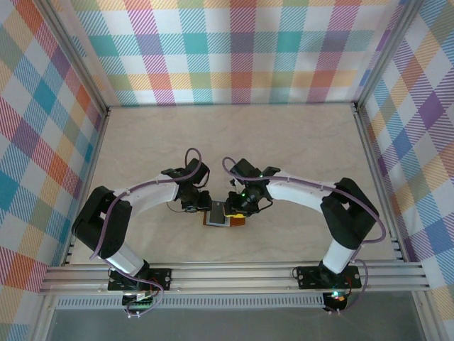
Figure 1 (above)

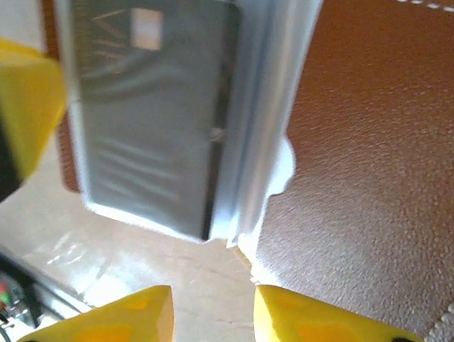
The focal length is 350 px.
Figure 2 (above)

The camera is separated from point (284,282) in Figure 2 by 14 cm.
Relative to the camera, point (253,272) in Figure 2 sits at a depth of 15 cm.
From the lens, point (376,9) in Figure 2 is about 9 cm away.
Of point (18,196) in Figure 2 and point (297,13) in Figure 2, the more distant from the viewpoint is point (18,196) in Figure 2.
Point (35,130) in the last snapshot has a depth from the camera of 10 cm.
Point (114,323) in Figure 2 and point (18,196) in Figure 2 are 20 cm apart.
